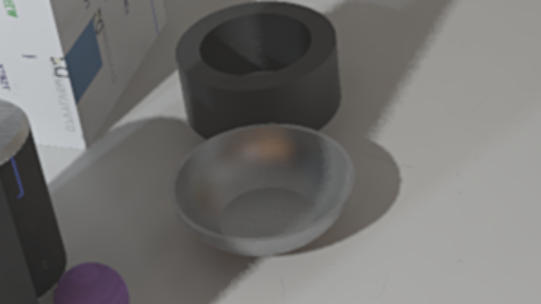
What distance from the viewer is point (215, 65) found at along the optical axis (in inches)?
34.57

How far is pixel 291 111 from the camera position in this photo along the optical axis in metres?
0.816

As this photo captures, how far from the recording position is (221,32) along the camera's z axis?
87.0 centimetres

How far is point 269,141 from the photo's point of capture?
793 mm

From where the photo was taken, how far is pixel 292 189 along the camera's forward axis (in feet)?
2.577

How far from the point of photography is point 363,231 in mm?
754

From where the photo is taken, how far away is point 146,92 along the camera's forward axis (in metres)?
0.896
